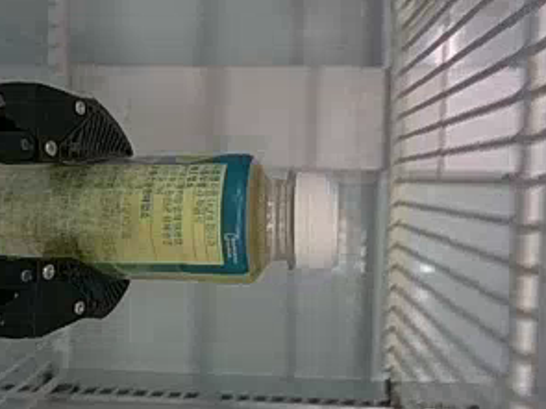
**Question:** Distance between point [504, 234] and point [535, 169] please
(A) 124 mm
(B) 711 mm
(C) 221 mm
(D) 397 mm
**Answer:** (C)

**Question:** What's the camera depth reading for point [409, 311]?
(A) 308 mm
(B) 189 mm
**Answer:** (A)

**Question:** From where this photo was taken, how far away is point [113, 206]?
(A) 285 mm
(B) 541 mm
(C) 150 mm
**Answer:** (C)

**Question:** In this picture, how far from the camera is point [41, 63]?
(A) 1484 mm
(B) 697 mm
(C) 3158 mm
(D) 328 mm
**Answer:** (D)

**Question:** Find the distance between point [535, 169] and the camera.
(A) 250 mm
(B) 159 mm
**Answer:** (B)

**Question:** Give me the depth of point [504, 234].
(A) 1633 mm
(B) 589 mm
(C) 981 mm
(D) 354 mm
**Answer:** (D)

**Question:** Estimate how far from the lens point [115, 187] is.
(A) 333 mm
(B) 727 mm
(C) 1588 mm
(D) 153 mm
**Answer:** (D)

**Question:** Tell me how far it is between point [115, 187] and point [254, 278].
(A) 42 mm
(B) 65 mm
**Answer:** (B)

